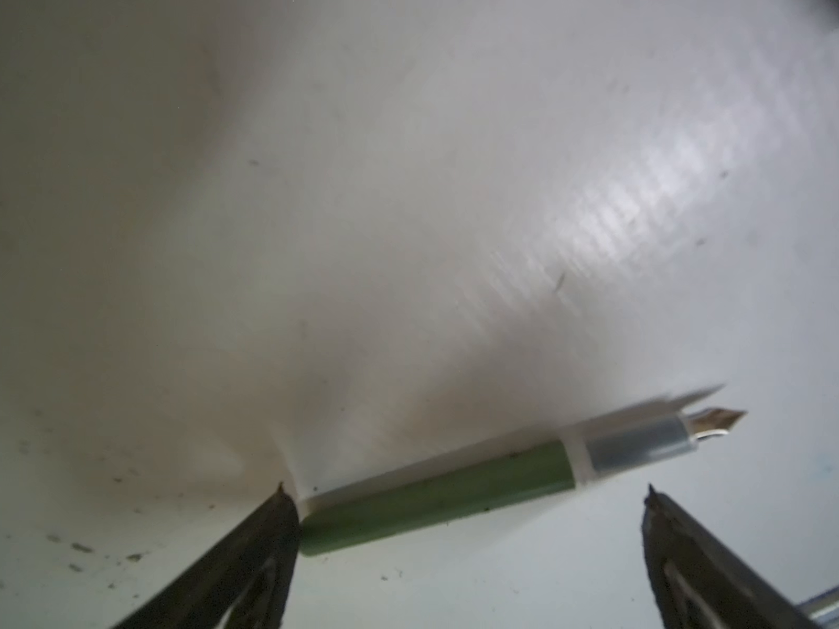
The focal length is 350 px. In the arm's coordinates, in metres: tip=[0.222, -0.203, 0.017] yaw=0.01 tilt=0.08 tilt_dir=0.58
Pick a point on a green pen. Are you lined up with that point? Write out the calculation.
Green pen: pixel (513, 475)
Going straight down, the gripper lands at: (467, 502)
Error right in the image ≈ 0.013 m
Error up in the image ≈ 0.007 m
Image right, in the arm's axes = (cos(yaw), sin(yaw)) = (cos(0.01), sin(0.01)) = (1.000, 0.010)
Image up, in the arm's axes = (-sin(yaw), cos(yaw)) = (-0.010, 1.000)
Move = error right × image right + error up × image up = 0.013 × (1.000, 0.010) + 0.007 × (-0.010, 1.000) = (0.013, 0.007) m
New position = tip + move = (0.222, -0.203) + (0.013, 0.007) = (0.235, -0.196) m
Length of the move = √(0.013² + 0.007²) = 0.015 m
Lined up (within 0.02 m)? 0.015 < 0.02, so yes
